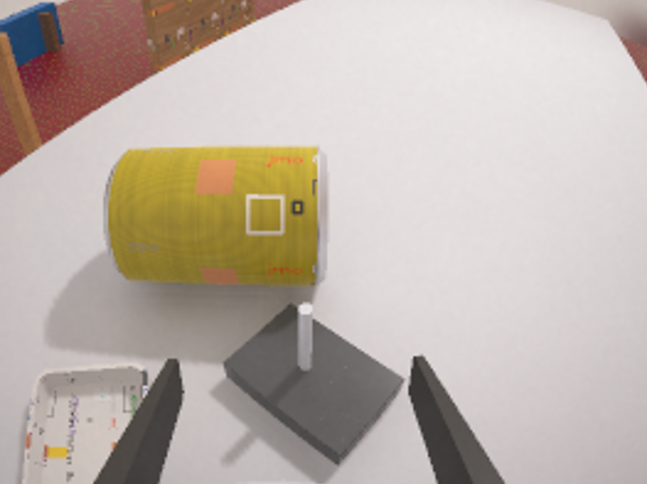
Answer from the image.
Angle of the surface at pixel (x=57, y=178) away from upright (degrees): 90
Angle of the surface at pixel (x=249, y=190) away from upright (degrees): 60
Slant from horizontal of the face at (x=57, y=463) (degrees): 0
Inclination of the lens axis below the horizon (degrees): 45
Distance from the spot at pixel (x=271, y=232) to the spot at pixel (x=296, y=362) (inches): 2.4
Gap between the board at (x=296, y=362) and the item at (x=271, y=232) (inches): 0.4
